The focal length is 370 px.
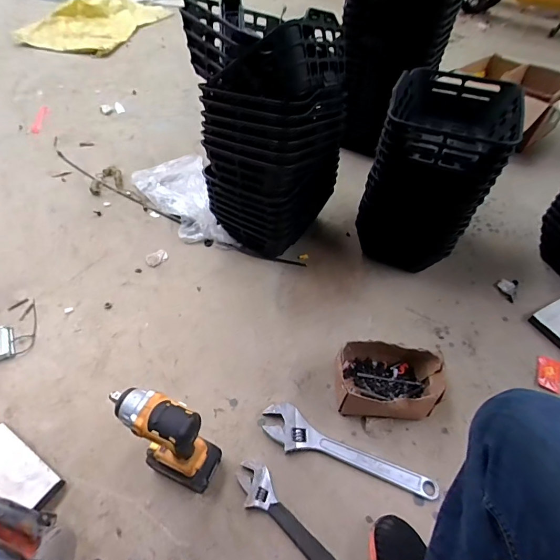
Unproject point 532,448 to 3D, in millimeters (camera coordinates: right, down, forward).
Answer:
(246, 164, 357)

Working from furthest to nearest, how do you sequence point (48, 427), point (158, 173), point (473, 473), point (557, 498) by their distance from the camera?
point (158, 173), point (48, 427), point (473, 473), point (557, 498)

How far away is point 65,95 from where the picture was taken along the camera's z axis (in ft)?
5.379

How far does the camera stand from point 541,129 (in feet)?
4.967

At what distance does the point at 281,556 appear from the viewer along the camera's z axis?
63.0 cm

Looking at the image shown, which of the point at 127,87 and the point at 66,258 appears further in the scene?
the point at 127,87

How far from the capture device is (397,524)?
24.55 inches

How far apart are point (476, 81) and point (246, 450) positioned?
103.7cm

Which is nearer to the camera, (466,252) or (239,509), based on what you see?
(239,509)

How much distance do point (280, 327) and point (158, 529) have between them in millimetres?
474

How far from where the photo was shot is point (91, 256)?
1047mm

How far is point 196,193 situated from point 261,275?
1.053 feet

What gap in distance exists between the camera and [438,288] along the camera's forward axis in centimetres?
102.5

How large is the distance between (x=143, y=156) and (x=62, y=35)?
1.393m

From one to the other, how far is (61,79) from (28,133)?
48.1cm

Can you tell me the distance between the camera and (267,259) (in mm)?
1064

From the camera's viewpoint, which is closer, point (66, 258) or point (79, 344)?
point (79, 344)

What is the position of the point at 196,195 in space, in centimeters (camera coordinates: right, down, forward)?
(-24.9, -25.2, 109.0)

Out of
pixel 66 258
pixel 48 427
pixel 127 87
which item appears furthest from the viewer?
pixel 127 87

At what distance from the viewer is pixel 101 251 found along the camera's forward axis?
1064 mm

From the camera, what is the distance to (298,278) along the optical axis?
3.381 feet

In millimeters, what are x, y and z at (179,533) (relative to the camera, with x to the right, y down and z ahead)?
(-177, 448, 646)

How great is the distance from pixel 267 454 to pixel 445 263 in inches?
28.88
